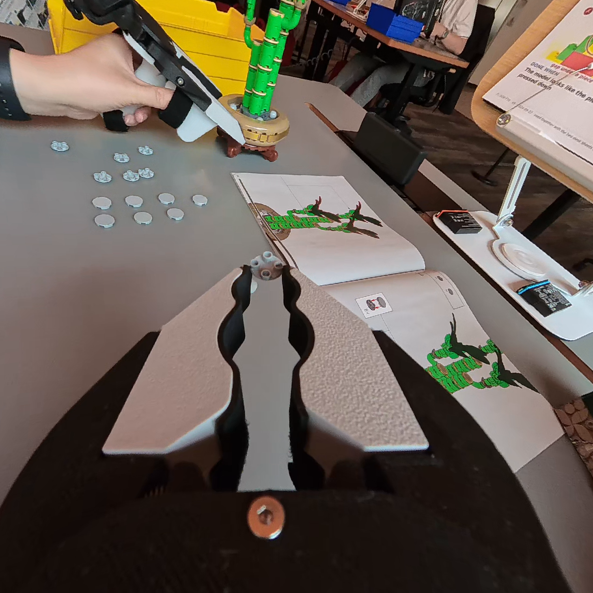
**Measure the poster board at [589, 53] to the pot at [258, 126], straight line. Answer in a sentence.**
The poster board at [589, 53] and the pot at [258, 126] sit about 33.9 cm from each other.

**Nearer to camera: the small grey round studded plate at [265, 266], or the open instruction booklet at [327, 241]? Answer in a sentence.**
In the depth comparison of the small grey round studded plate at [265, 266] and the open instruction booklet at [327, 241], the closer one is the small grey round studded plate.

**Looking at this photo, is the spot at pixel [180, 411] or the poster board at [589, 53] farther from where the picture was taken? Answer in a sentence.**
Of the spot at pixel [180, 411] and the poster board at [589, 53], the more distant from the viewpoint is the poster board at [589, 53].

